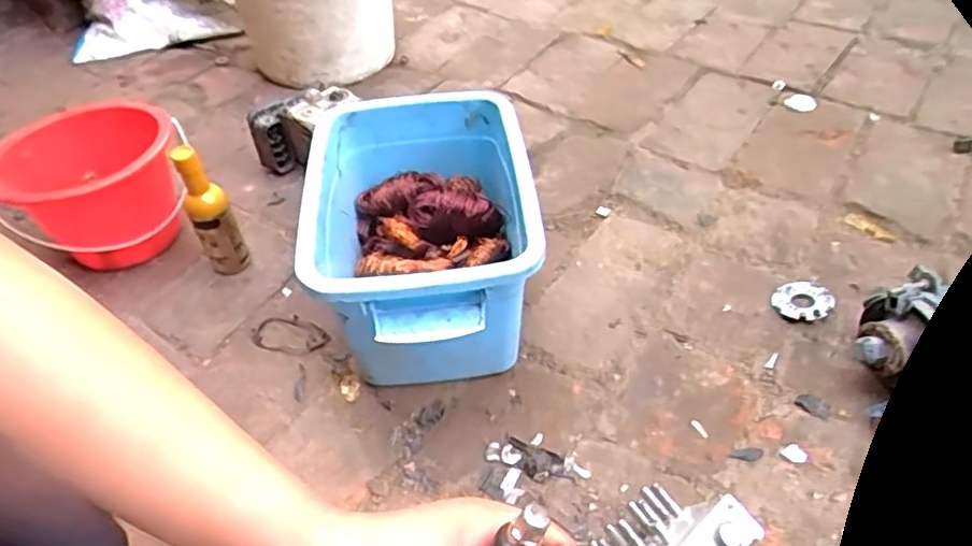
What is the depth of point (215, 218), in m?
0.667
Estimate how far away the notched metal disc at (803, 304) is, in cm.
65.4
